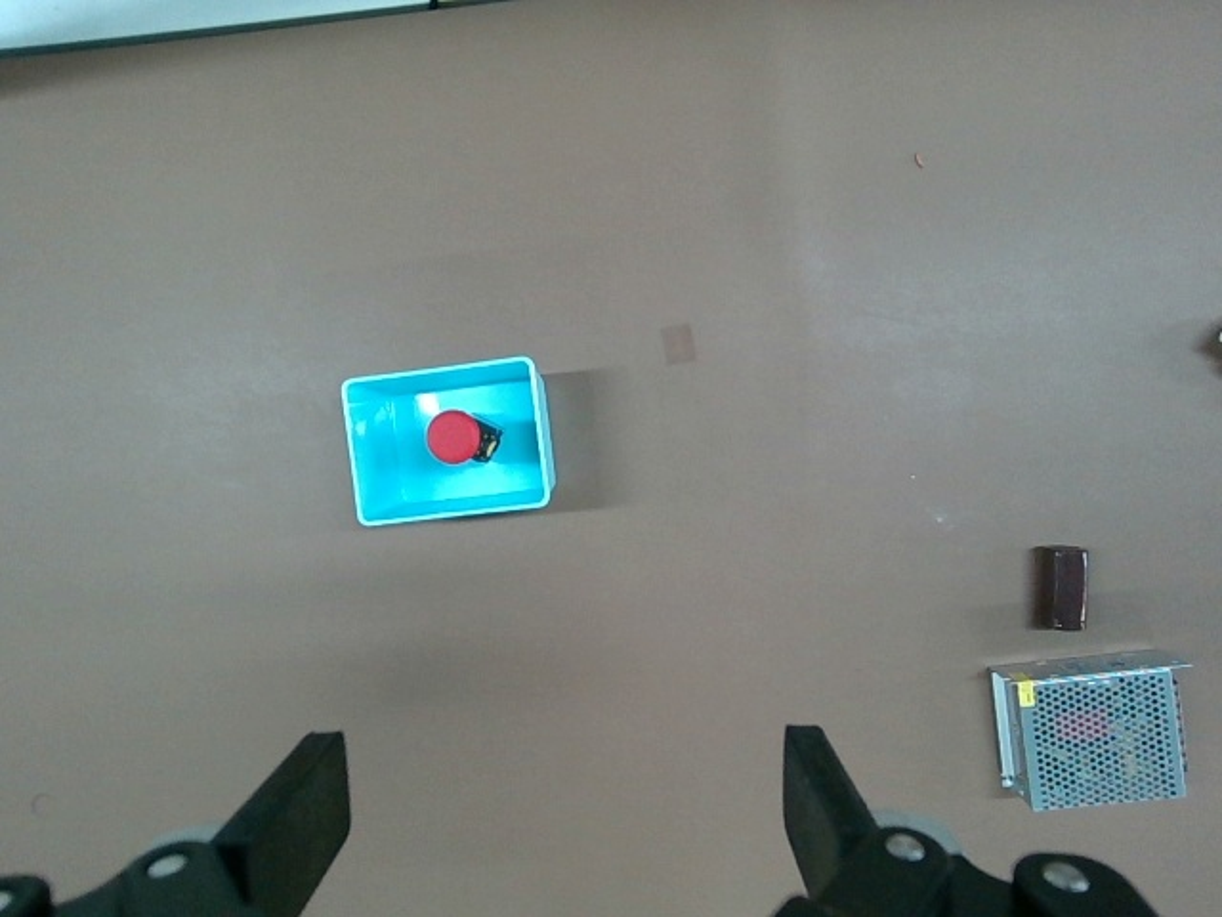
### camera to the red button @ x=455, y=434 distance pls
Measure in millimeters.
521

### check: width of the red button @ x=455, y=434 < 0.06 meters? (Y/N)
Y

